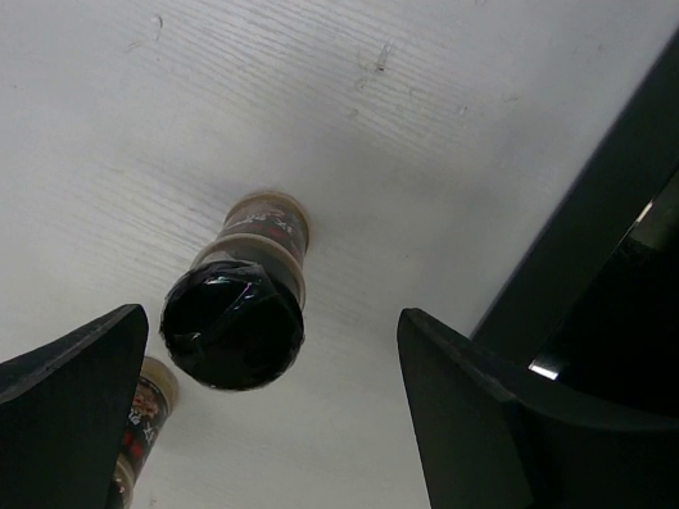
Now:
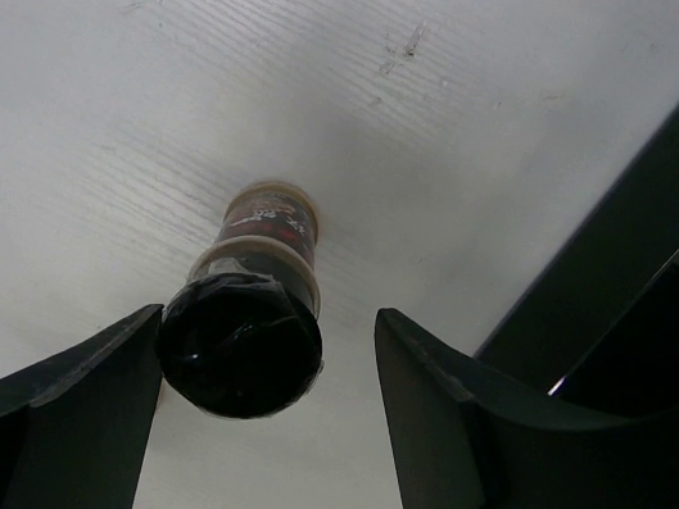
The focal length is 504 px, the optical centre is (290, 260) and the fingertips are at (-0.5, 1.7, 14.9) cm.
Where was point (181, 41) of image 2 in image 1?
[177, 72]
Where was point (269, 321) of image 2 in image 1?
[254, 300]
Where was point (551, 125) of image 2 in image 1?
[514, 123]
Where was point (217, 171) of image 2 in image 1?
[216, 185]
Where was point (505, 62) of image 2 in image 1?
[466, 70]
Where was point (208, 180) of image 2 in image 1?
[208, 193]
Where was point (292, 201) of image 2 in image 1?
[282, 207]
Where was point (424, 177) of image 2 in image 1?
[403, 179]
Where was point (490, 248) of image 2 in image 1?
[471, 240]
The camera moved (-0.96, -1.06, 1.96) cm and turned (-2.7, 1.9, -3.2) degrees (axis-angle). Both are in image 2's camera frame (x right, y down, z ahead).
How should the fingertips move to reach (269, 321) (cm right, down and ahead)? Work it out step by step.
Same point in image 1: (254, 300)
Lens distortion: small
Without the rotation = (254, 300) rotated by (2.7, -1.9, 3.2) degrees = (236, 274)
Disparity in y = 274 - 321 = -47 px
Pixels from centre = 274 - 260 = 14 px
Depth = (focal length * move down - pixels from centre * move ahead) / disparity = (504 * (-1.06) - 14 * 1.96) / (-47) = (-534.24 - 27.44) / (-47) = -561.68 / (-47) = 12.0 cm
Right of the camera = (x - centre x) * depth / focal length = (269 - 290) * 12.0 / 504 = -0.5 cm
Down from the camera = (y - centre y) * depth / focal length = (321 - 260) * 12.0 / 504 = 1.5 cm
From the fingertips = (right, down, depth) - fingertips = (-0.5, 1.5, 12.0) - (-0.5, 1.7, 14.9) = (0.0, -0.2, -2.9) cm
Would closing now pinch that exact spot? no
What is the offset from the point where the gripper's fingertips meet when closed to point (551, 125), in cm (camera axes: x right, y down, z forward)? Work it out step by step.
Same point in image 1: (514, 123)
Lens distortion: small
Without the rotation = (514, 123) rotated by (2.7, -1.9, 3.2) degrees = (505, 112)
Disparity in x = 505 - 551 = -46 px
Pixels from centre = 505 - 290 = 215 px
Depth = (focal length * move right - pixels from centre * move ahead) / disparity = (504 * (-0.96) - 215 * 1.96) / (-46) = (-483.84 - 421.4) / (-46) = -905.24 / (-46) = 19.7 cm
Right of the camera ≈ 10.3 cm
Down from the camera ≈ -5.4 cm
From the fingertips = (right, down, depth) - fingertips = (10.3, -5.4, 19.7) - (-0.5, 1.7, 14.9) = (10.8, -7.1, 4.8) cm
Would closing now pinch that exact spot? no
